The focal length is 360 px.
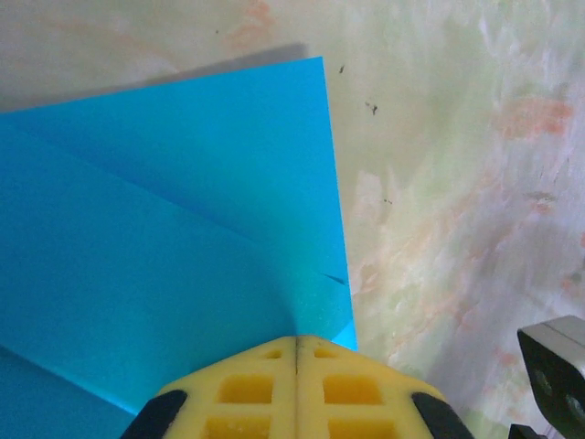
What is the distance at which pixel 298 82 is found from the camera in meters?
0.078

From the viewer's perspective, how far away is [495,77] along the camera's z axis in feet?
0.495

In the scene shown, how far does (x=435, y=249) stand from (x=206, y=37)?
114mm

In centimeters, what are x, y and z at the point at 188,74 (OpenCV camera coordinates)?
(-1.9, -2.6, 6.4)

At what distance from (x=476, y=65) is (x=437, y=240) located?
0.228 ft

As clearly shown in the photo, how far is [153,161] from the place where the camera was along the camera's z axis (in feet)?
0.205

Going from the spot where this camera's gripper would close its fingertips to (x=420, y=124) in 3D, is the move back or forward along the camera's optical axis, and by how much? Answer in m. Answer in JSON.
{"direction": "forward", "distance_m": 0.023}

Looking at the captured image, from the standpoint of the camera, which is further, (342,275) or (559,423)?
(559,423)

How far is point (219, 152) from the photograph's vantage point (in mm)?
70

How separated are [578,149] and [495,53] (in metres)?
0.186

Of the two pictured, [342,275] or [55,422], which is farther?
[342,275]

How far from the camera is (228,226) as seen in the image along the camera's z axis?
7.5 centimetres

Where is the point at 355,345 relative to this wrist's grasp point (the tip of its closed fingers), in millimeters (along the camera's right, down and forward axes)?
(18, 9, 15)

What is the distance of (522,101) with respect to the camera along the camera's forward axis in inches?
6.95

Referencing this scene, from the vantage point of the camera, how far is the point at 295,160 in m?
0.082

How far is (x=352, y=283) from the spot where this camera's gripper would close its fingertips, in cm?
2.4

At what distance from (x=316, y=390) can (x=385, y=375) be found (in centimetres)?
1.5

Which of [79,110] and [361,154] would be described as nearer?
[79,110]

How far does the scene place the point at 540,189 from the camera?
224 millimetres

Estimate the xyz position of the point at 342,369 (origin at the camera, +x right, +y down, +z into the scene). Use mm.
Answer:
(10, 30, 72)

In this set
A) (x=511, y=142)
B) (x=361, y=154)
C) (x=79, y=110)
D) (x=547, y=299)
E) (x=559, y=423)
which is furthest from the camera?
(x=547, y=299)

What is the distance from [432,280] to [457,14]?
97 mm

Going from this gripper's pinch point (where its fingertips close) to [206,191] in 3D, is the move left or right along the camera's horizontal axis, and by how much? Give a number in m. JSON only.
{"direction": "left", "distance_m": 0.018}

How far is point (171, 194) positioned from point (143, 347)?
3.0 centimetres

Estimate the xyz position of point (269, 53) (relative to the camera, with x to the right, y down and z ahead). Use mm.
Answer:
(-5, -34, 74)

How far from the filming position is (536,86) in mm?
186

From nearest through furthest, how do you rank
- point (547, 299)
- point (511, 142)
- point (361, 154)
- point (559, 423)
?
1. point (361, 154)
2. point (559, 423)
3. point (511, 142)
4. point (547, 299)
